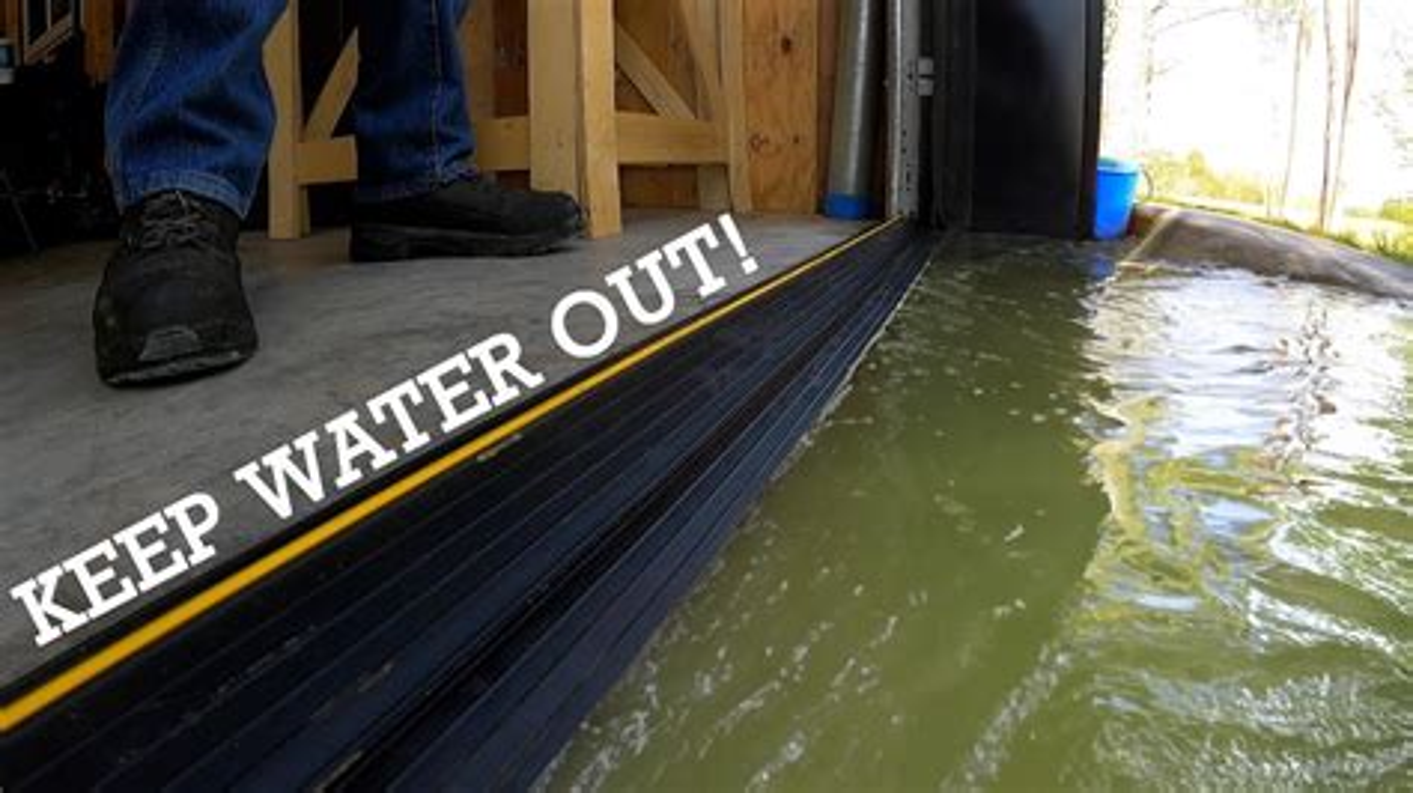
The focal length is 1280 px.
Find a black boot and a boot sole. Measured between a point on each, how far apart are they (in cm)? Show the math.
Black boot: at (463, 222), depth ≈ 160.6 cm
Boot sole: at (448, 242), depth ≈ 161.4 cm
Offset in the image plane ≈ 3.3 cm
Depth offset = 161.4 - 160.6 = 0.8 cm
Straight-line distance = √(offset in the image plane² + depth offset²) = √(3.3² + 0.8²) = 3.4 cm
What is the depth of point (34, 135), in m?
2.263
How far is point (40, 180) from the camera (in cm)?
223.3
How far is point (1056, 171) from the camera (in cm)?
237.6
